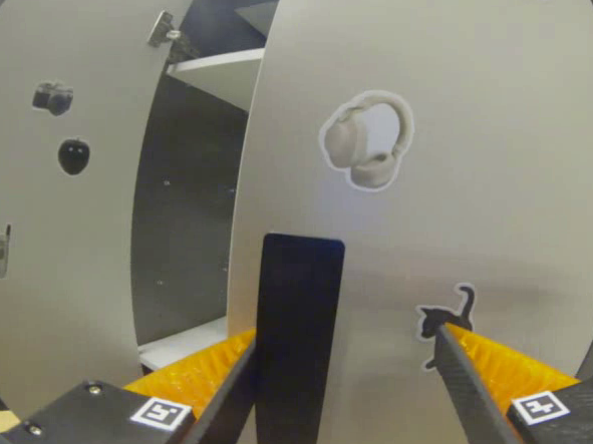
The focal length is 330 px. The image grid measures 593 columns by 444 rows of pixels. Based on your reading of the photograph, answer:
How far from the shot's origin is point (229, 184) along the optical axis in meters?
0.56

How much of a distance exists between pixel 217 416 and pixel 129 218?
0.35 meters

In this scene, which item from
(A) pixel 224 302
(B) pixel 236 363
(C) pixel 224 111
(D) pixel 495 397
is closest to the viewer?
(D) pixel 495 397

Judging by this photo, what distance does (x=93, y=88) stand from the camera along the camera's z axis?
0.934ft

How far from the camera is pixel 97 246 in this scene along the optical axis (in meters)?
0.34

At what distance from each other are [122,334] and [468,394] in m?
0.42

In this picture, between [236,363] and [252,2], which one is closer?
[236,363]

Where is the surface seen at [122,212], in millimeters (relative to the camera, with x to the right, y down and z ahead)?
(-221, -8, 365)

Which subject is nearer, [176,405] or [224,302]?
[176,405]

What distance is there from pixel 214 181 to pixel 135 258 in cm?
19.9

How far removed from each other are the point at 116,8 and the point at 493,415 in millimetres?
494

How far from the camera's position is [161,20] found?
0.32m

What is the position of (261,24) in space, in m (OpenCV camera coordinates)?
(-0.080, -0.401, 0.478)

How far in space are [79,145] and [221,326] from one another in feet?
1.30

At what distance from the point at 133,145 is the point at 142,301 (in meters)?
0.24

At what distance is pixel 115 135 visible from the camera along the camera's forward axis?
0.33 m

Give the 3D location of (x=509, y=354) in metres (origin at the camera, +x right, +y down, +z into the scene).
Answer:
(0.084, 0.065, 0.101)

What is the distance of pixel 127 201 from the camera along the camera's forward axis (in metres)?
0.37

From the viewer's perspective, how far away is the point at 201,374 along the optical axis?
0.11m

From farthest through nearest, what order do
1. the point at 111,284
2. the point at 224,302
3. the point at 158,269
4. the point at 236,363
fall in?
the point at 224,302 → the point at 158,269 → the point at 111,284 → the point at 236,363

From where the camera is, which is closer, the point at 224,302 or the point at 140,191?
the point at 140,191

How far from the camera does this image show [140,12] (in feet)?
0.96

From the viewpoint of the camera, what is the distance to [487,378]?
8.9 cm
